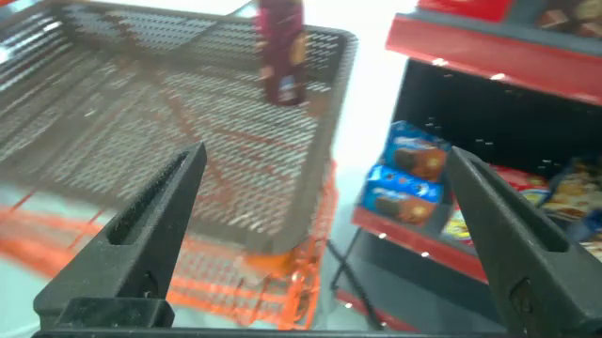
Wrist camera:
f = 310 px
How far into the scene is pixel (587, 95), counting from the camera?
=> about 12.3in
